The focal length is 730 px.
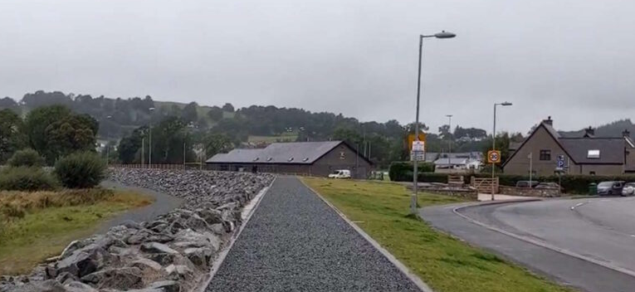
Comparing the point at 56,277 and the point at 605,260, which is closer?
the point at 56,277

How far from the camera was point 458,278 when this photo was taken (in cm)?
1204

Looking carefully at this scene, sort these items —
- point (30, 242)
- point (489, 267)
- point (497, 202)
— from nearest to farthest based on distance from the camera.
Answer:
point (489, 267), point (30, 242), point (497, 202)

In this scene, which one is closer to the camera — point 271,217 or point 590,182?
point 271,217

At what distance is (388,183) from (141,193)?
2286 centimetres

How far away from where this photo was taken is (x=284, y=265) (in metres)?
11.7

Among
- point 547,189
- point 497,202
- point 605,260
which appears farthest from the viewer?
point 547,189

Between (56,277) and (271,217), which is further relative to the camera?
(271,217)

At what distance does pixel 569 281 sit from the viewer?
573 inches

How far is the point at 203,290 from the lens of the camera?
9.26 meters

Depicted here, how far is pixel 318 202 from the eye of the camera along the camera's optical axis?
30.2 metres

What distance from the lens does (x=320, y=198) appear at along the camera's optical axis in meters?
34.0

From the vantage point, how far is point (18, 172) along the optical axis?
173ft

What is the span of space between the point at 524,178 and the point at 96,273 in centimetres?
6968

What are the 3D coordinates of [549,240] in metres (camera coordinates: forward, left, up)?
(23.19, -7.05, -2.89)

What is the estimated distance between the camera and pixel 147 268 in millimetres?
10213

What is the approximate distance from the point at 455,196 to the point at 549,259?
34607mm

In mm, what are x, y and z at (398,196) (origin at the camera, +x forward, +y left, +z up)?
(47273, -5077, -3204)

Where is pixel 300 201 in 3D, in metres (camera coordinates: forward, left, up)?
(29.65, 0.73, -2.27)

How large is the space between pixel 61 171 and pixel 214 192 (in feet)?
51.9

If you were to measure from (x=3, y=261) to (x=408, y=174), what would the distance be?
60.0 meters

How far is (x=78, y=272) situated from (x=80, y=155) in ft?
155

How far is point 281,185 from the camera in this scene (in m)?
47.3
